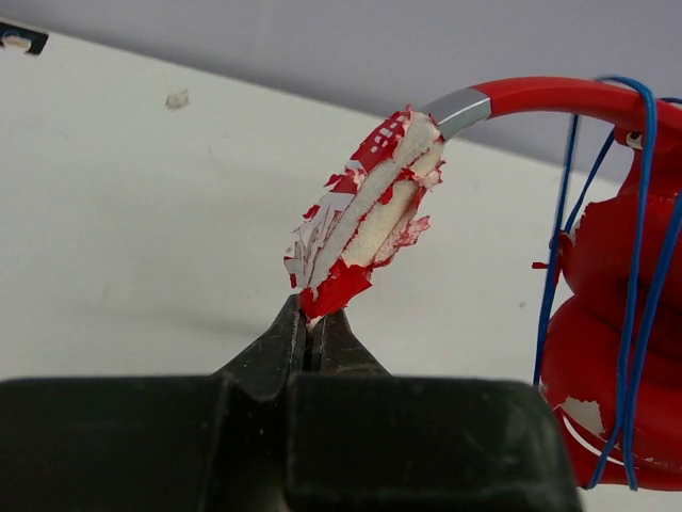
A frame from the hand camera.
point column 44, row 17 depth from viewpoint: 46 cm
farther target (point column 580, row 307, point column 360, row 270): point column 580, row 307
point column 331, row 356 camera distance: 9 cm
